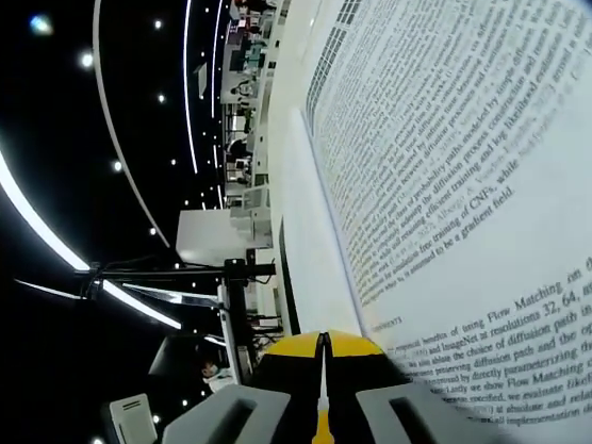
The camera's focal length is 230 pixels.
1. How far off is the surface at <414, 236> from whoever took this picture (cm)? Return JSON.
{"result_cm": 7.3}
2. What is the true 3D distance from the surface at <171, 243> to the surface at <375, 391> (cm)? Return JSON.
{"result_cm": 505.2}
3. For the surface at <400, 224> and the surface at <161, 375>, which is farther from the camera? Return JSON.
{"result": "surface at <161, 375>"}
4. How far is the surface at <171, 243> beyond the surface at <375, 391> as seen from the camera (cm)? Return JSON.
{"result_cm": 425.1}
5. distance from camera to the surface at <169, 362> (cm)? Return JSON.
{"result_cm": 119.3}
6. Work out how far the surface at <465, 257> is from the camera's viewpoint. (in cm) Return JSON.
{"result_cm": 5.1}
